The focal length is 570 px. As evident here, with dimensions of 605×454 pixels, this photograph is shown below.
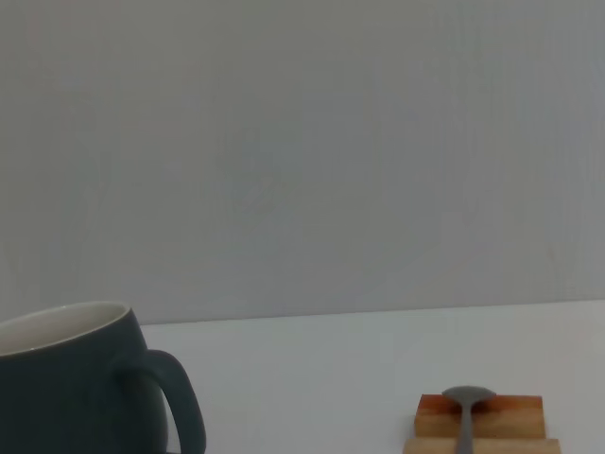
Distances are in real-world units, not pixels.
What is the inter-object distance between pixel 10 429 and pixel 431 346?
0.931ft

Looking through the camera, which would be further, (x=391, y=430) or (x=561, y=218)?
(x=561, y=218)

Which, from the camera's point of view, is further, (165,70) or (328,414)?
(165,70)

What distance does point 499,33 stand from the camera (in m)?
0.439

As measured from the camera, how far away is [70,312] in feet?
1.022

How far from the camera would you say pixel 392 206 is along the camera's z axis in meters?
0.493

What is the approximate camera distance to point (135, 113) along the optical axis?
0.511m

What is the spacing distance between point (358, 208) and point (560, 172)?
0.164 metres

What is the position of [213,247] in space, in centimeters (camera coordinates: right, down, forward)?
(-9.0, 1.8, 53.7)

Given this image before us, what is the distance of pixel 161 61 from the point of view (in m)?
0.492

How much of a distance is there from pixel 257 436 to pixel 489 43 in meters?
0.330

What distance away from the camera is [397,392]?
1.188 feet

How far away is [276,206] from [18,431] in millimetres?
303

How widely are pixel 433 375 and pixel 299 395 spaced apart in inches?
3.51

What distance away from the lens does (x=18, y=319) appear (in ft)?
0.991

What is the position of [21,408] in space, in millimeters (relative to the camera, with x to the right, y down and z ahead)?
(-121, 75, 242)

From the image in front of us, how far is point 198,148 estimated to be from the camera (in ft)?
1.674

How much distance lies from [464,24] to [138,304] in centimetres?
39.6

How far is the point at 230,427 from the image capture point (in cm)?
34.6

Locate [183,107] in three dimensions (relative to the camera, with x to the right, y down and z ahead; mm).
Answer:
(-109, -105, 501)
